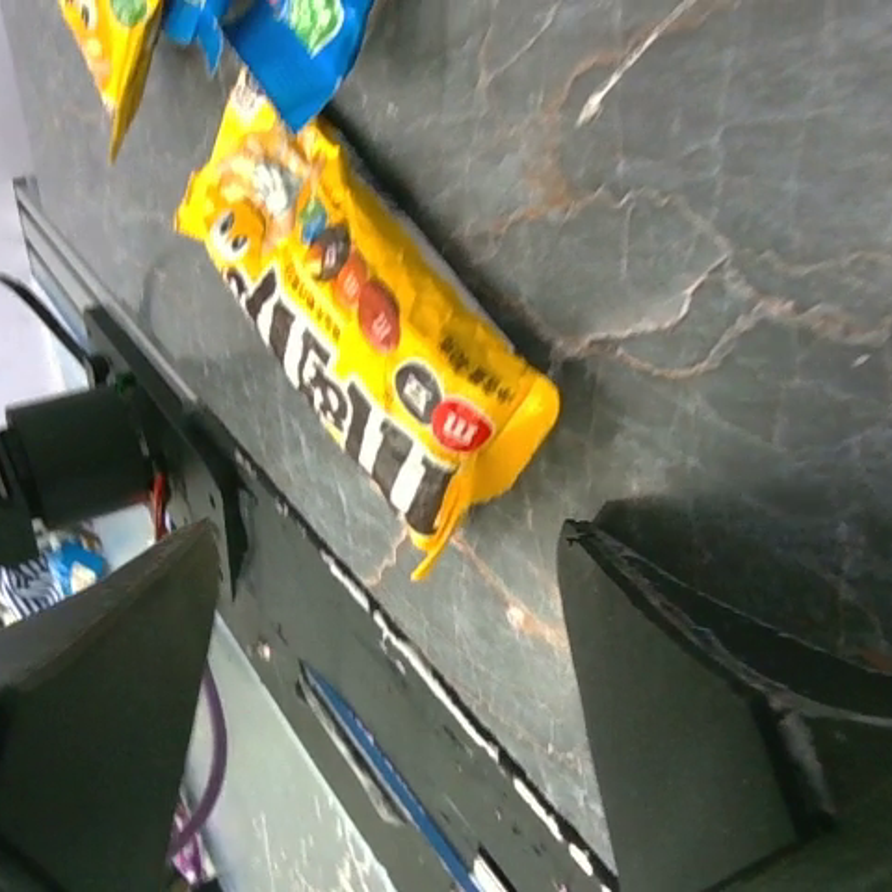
Is the gripper pointing at the blue packet seen at (314, 60) tightly enough, meaning within 2.8 cm?
A: No
B: Yes
A
Along the gripper's pointing direction, how far is the fingertip plane from the yellow candy bag seen at (435, 407) in centimeters?
1.9 cm
If the hand keeps moving straight where it points, how far until the fingertips are level with the blue packet seen at (314, 60)?
A: 4.8 cm
B: 6.7 cm
B
